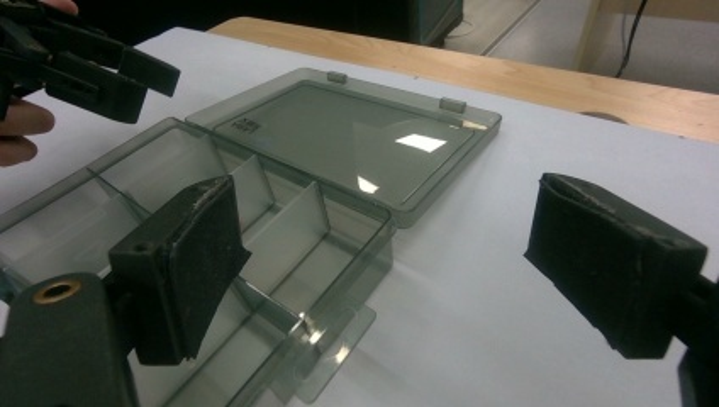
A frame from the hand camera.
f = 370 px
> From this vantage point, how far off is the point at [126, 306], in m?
0.065 metres from the camera.
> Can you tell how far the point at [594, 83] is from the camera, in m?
I'd estimate 0.335 metres.
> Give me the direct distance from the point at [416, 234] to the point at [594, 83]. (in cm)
That's roughly 25.2 centimetres.
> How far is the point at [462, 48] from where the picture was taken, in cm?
187.9 centimetres, roughly.
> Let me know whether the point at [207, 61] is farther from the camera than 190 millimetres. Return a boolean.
True
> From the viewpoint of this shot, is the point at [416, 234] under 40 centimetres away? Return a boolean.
True
